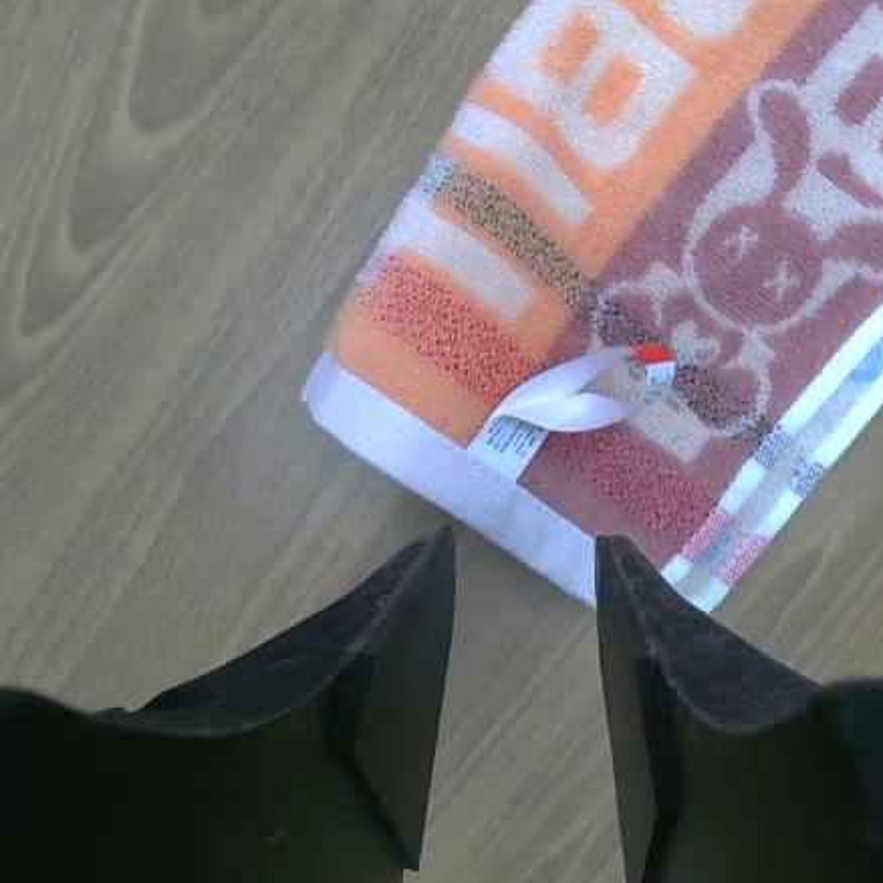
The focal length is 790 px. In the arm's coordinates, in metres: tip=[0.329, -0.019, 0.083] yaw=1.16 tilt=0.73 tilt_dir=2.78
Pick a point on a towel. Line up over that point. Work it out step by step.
Towel: pixel (761, 172)
Going straight down, the gripper lands at: (538, 498)
Error right in the picture ~ 0.054 m
Error up in the picture ~ 0.079 m
Picture right, in the arm's axes = (cos(yaw), sin(yaw)) = (cos(1.16), sin(1.16)) = (0.399, 0.917)
Picture up, in the arm's axes = (-sin(yaw), cos(yaw)) = (-0.917, 0.399)
Move = error right * picture right + error up * picture up = 0.054 * (0.399, 0.917) + 0.079 * (-0.917, 0.399) = (-0.051, 0.081) m
New position = tip + move = (0.329, -0.019) + (-0.051, 0.081) = (0.278, 0.062) m
Distance to move = sqrt((-0.051)**2 + 0.081**2) = 0.096 m
Lined up to begin with (within 0.02 m)? 0.096 >= 0.02, so no
